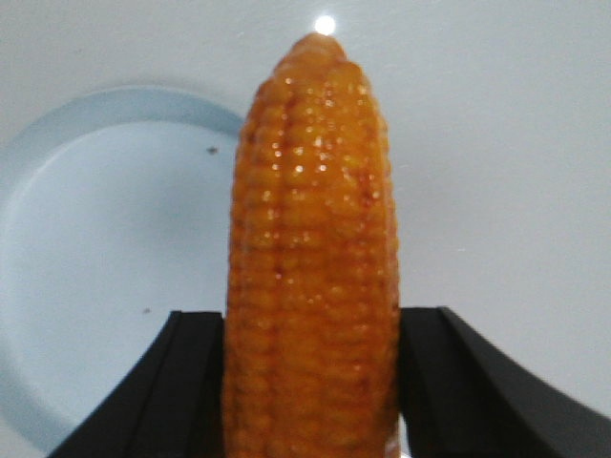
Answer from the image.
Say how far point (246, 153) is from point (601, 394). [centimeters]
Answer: That's roughly 20.7 cm.
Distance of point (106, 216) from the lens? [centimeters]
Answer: Approximately 23.2 cm.
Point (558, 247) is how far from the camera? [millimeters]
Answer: Looks like 221 mm.
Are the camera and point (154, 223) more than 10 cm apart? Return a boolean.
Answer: True
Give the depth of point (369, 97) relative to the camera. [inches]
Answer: It's roughly 4.1 in from the lens.
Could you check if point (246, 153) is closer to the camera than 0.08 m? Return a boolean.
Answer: False
